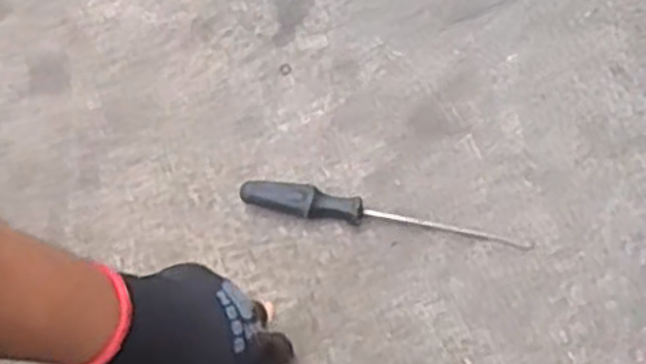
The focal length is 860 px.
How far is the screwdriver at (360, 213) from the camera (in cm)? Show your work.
Edge pixels: (243, 184), (526, 250)
Physical size across the line of sight ≈ 24.4 cm
Size in pixels = √((526 − 243)² + (250 − 184)²) = 291 px
Depth = focal length × physical size / size in pixels = 860 × 24.4 / 291 = 72.1 cm
